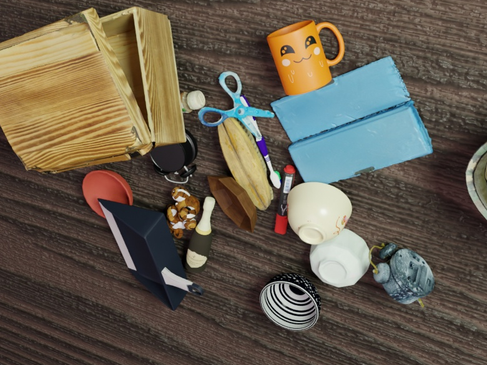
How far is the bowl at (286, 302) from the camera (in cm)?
114.0
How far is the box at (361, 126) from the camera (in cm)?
95.2
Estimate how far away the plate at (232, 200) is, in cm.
108.1
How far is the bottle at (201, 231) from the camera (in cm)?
117.4
